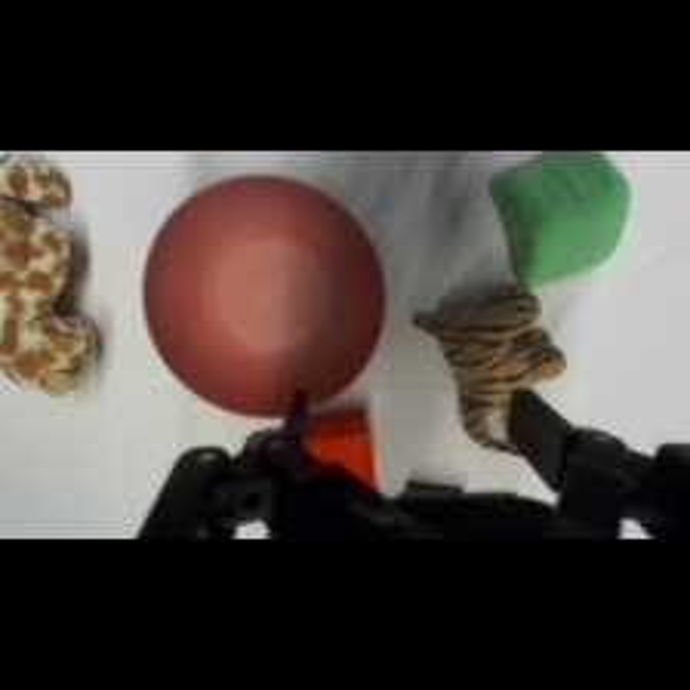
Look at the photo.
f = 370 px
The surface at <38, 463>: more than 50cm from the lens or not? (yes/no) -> No.
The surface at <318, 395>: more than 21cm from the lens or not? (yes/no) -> Yes.
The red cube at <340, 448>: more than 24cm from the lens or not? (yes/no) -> Yes.
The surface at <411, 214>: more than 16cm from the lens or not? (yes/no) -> Yes.
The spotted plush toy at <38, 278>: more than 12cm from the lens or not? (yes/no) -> Yes.
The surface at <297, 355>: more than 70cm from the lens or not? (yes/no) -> No.
